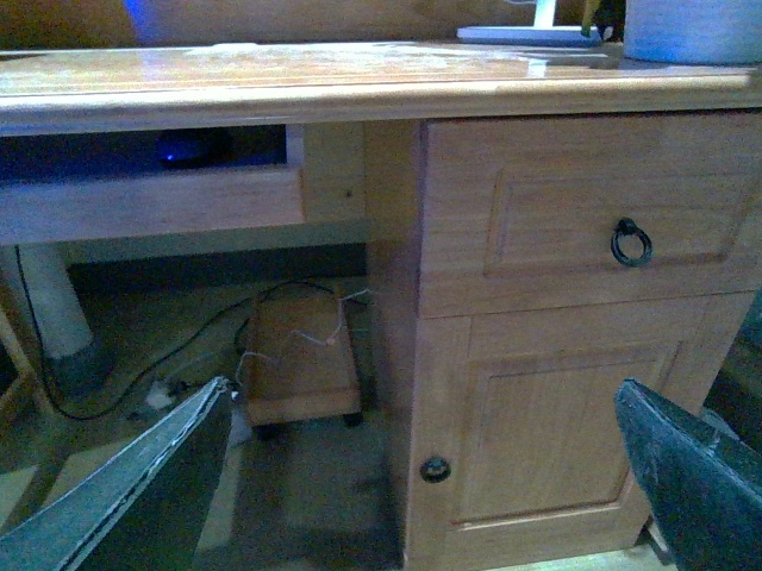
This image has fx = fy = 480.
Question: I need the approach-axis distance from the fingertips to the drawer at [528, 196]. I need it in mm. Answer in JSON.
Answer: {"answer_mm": 342}

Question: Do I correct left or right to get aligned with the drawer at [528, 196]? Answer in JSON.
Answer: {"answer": "right"}

